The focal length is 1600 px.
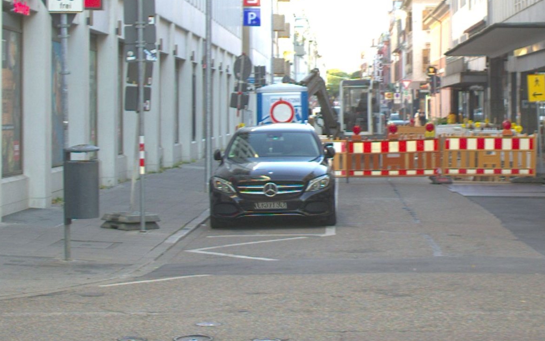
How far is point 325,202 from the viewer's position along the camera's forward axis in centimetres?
2223

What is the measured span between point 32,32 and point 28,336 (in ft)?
44.4

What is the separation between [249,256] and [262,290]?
3841mm

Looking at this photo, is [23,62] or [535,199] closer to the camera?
[23,62]

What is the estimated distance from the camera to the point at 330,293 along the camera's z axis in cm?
1415

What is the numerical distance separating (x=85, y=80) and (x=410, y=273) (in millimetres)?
13729

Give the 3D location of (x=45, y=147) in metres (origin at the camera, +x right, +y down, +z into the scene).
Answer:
(-3.49, -0.35, 24.64)

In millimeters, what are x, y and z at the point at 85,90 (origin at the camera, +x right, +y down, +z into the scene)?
(-3314, -1400, 28371)

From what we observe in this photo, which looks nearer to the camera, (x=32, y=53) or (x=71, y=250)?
(x=71, y=250)

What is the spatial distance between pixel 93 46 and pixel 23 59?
13.7 ft

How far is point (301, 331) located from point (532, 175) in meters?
25.6

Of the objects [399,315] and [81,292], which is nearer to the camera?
[399,315]

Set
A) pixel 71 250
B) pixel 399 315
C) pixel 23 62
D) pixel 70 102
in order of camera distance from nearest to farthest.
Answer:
pixel 399 315, pixel 71 250, pixel 23 62, pixel 70 102

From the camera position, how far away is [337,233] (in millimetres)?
21254

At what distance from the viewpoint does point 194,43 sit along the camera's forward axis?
152 feet

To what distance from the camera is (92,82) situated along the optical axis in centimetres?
2838

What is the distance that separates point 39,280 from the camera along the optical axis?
15370 millimetres

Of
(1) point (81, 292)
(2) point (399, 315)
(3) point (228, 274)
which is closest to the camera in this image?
(2) point (399, 315)

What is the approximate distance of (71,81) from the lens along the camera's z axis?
2817 centimetres

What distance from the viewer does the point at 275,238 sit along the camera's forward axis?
20601 millimetres

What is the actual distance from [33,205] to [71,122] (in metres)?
4.55

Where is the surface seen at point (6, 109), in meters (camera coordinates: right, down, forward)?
(-3.48, -0.80, 20.98)

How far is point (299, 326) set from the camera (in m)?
11.8
